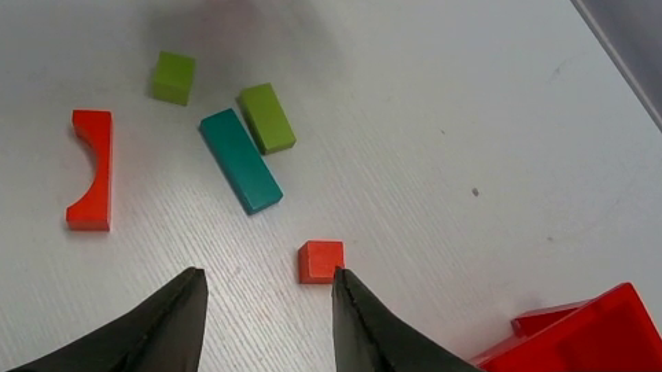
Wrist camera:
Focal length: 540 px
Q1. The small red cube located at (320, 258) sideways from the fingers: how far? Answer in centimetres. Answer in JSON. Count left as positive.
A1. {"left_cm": -2.5}

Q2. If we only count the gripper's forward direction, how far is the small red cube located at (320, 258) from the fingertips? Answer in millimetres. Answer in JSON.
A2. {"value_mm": 125}

